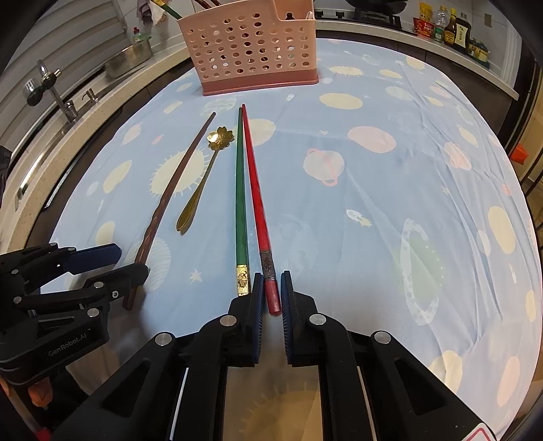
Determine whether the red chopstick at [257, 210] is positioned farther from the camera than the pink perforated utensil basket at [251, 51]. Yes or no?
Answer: No
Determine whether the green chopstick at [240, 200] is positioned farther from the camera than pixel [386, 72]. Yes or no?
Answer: No
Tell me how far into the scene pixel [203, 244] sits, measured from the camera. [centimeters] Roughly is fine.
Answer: 14
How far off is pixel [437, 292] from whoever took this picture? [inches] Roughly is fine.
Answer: 4
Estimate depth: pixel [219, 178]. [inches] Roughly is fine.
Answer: 7
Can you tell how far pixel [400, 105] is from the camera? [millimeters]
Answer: 206
